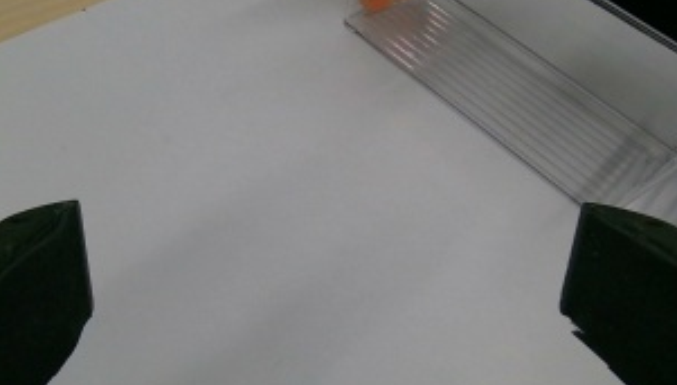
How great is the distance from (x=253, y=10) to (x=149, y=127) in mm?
147

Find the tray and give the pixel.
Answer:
(547, 73)

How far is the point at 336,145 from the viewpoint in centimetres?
34.3

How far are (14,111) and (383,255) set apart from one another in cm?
25.7

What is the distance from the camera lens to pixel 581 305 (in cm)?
8.8

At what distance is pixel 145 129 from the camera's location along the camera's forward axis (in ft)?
1.043

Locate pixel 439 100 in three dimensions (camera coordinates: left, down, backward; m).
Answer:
(-0.077, -0.071, -0.389)

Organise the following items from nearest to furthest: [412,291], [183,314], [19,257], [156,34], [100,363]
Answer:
1. [19,257]
2. [100,363]
3. [183,314]
4. [412,291]
5. [156,34]

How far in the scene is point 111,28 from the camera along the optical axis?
36.2 centimetres

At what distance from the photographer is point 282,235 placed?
0.295m

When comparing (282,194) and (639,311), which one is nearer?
(639,311)

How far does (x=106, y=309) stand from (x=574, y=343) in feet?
0.879

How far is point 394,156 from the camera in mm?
348

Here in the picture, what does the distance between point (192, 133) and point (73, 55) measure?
0.368 feet

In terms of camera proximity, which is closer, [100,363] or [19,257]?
[19,257]

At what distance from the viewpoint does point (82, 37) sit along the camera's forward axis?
352mm

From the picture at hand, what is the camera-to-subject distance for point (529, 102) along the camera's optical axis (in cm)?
40.5

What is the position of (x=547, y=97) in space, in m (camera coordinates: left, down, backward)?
(-0.167, -0.075, -0.413)
